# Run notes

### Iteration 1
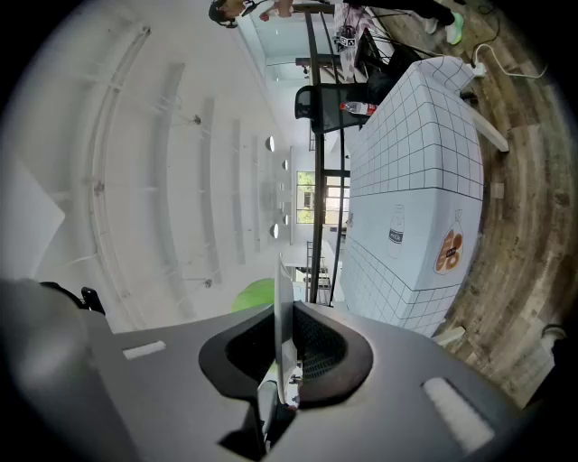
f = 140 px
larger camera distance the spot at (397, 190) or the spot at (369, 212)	the spot at (369, 212)
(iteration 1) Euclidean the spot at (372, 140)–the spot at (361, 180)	9.9 in
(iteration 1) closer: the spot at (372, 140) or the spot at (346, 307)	the spot at (372, 140)

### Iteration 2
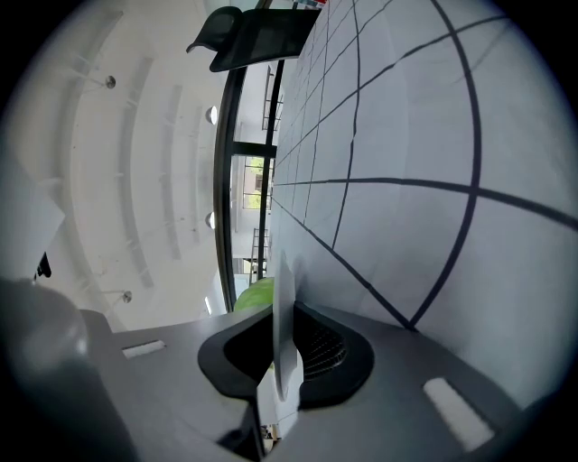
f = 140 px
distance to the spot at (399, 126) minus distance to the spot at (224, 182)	-20.9 in
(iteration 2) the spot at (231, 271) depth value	28.9 in
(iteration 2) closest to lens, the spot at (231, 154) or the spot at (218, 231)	the spot at (231, 154)
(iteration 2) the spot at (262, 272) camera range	30.8 in
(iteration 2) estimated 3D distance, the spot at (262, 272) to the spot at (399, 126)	32.3 in
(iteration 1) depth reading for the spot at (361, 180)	30.2 in
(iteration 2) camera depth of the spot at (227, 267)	27.8 in
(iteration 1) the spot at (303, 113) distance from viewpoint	32.5 in
